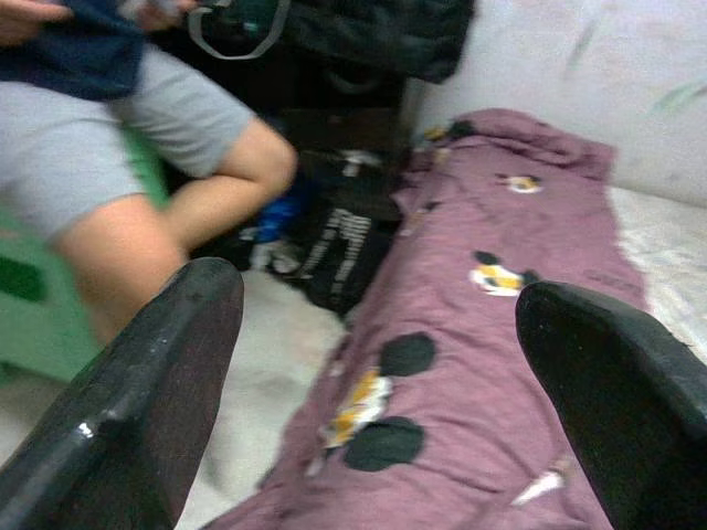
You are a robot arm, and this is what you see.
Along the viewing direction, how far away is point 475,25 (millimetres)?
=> ~1289mm
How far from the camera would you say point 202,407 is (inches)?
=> ~3.1in
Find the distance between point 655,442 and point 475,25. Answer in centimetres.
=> ~145.4cm
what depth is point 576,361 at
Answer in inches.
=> ~3.2in
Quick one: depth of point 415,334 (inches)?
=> ~25.8in
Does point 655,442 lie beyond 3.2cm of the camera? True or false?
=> True
